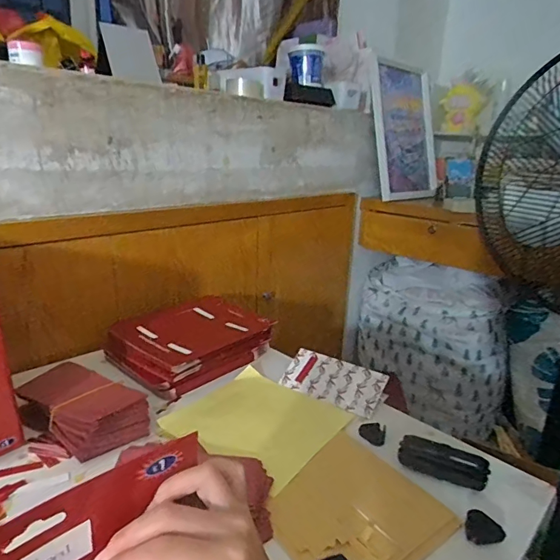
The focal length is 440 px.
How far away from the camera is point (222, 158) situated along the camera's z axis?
1033 mm

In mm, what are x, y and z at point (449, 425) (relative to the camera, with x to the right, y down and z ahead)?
(562, 481, 1468)

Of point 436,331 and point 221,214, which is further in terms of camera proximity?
point 436,331

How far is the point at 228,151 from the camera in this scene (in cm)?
104.0

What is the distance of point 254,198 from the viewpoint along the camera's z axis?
118.6 centimetres

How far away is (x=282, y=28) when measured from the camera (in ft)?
5.601

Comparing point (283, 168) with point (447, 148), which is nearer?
point (283, 168)

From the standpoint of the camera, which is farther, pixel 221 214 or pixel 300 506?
pixel 221 214

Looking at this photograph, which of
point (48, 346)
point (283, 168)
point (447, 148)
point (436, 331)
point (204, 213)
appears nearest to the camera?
point (48, 346)

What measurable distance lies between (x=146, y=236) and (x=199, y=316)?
20.3 cm

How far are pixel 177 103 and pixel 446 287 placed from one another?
98.4cm

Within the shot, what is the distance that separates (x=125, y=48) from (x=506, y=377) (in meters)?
1.409

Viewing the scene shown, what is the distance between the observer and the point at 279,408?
72.4 centimetres

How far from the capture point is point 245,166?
1.097 meters

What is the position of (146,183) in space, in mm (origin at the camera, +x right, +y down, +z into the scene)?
(-278, -202, 925)

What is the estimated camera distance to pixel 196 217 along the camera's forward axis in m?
1.001

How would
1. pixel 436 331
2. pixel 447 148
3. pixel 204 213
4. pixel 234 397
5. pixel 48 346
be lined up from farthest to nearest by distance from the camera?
pixel 447 148
pixel 436 331
pixel 204 213
pixel 48 346
pixel 234 397

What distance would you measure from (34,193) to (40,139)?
0.091m

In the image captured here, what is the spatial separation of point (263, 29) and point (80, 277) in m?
1.320

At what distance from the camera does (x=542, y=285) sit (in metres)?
0.895

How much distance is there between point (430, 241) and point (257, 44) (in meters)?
1.019

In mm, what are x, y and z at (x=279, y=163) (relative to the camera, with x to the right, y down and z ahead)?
(-2, -314, 1199)

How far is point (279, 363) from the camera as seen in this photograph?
88.7cm
